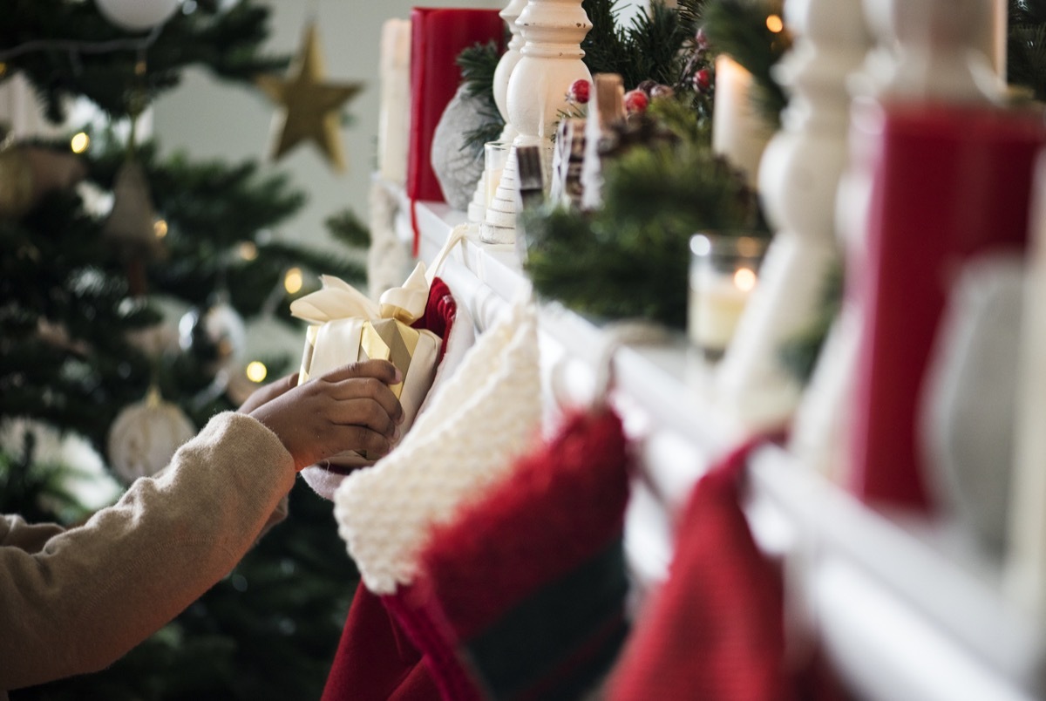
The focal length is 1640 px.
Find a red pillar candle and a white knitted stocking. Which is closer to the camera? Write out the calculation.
Red pillar candle: at (438, 80), depth: about 158.0 cm
White knitted stocking: at (444, 453), depth: about 98.7 cm
Compare the depths: 98.7 < 158.0
Answer: white knitted stocking
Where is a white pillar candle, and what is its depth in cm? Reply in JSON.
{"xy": [394, 100], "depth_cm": 179.0}
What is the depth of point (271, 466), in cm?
127.8
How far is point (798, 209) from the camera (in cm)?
85.0
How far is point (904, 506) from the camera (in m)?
0.772
